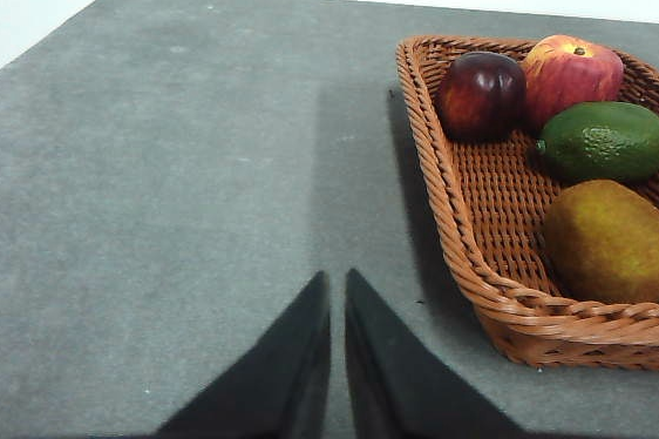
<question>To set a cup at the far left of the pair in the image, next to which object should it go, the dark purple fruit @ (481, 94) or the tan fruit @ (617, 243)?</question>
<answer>the dark purple fruit</answer>
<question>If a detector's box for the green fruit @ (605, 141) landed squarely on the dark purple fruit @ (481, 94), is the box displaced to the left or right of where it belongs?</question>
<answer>left</answer>
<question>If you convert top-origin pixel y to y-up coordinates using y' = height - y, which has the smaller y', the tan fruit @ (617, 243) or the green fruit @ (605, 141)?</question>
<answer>the tan fruit</answer>
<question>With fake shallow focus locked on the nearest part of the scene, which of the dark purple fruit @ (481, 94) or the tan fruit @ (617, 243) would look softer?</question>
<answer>the dark purple fruit</answer>
